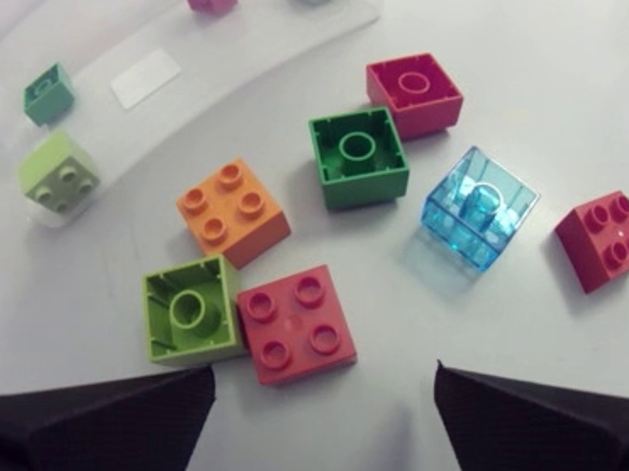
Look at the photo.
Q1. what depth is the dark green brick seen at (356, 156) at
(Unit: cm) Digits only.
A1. 14.5

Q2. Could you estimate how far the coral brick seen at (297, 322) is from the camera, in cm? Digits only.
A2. 12.0

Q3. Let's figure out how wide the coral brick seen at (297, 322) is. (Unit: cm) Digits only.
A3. 3.1

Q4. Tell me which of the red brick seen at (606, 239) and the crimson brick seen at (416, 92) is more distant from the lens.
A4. crimson brick

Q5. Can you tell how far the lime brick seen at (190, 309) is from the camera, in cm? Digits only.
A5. 13.0

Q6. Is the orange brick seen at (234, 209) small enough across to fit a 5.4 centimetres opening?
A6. yes

